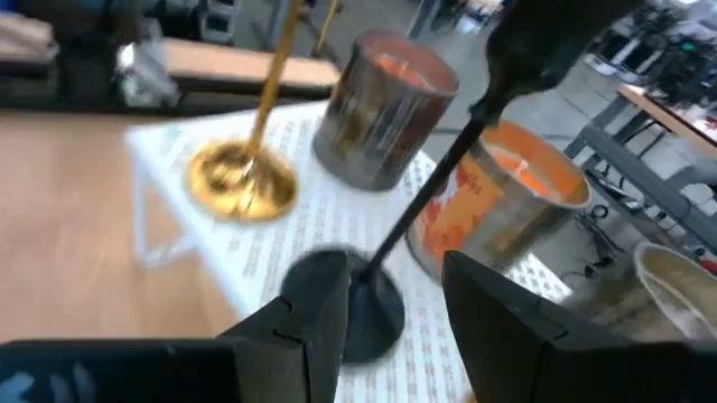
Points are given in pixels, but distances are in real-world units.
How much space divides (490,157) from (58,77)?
0.426 m

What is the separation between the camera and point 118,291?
0.922 feet

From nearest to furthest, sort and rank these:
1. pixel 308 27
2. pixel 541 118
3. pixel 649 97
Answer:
pixel 649 97, pixel 308 27, pixel 541 118

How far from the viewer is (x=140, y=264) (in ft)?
0.990

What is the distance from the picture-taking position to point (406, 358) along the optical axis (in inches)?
7.20

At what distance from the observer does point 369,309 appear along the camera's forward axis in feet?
0.559

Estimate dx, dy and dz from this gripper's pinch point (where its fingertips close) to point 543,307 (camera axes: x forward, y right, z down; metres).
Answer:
(-0.040, 0.025, 0.001)

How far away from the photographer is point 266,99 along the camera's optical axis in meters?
0.184

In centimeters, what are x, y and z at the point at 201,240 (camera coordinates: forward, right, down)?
(18.6, -8.2, 1.9)

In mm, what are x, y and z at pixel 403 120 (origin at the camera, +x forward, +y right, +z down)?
(224, 28, -51)

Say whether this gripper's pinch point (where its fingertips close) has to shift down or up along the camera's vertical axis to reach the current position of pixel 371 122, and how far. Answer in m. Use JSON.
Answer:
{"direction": "up", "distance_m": 0.069}

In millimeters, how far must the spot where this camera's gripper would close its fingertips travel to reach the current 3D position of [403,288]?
111

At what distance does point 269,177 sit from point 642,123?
282.4cm

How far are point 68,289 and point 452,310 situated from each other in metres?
0.300

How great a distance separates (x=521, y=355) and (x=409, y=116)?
0.587 ft

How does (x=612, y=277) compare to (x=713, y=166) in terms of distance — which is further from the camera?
(x=713, y=166)

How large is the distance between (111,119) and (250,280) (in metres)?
0.335

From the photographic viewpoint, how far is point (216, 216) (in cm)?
19.7

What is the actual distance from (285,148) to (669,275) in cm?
24.2

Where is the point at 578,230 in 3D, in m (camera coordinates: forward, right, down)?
(2.448, 1.496, 0.184)

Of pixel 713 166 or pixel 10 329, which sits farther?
pixel 713 166

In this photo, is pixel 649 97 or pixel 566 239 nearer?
pixel 649 97

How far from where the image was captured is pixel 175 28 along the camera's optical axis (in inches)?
71.03

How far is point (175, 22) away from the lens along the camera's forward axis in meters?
1.789

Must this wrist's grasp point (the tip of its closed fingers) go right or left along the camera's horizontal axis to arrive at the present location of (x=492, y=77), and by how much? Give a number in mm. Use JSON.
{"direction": "right", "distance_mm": 29}

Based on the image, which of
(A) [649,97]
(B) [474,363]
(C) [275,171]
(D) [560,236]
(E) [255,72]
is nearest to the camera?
(B) [474,363]

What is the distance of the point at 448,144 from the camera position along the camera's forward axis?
251.0 centimetres
